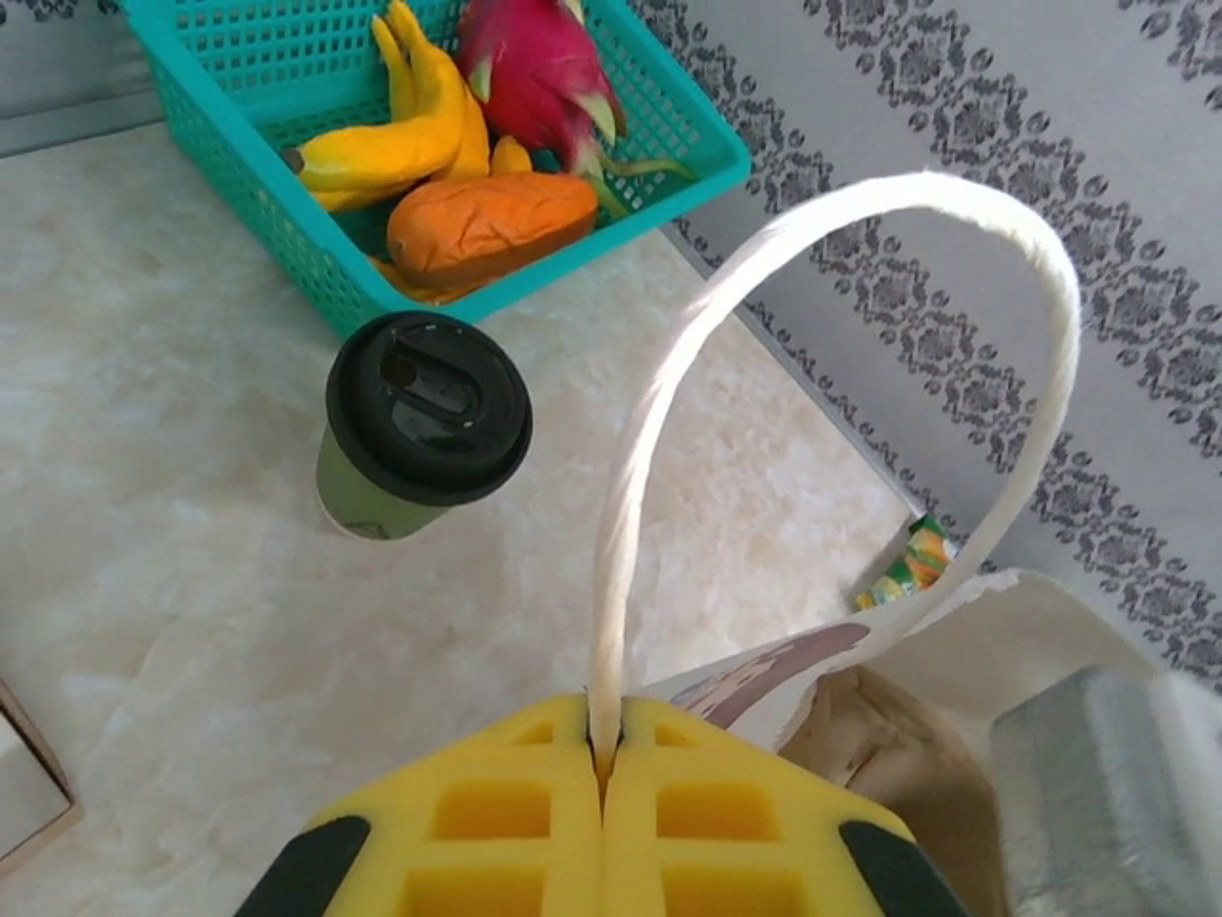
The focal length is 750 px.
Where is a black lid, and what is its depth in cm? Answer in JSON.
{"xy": [426, 400], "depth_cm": 30.5}
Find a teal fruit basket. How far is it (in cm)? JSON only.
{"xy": [252, 75], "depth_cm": 46.4}
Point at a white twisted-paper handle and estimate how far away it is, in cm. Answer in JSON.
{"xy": [642, 430], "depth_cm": 7.7}
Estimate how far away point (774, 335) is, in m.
0.723
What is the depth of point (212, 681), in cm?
33.2
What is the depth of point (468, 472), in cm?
30.7
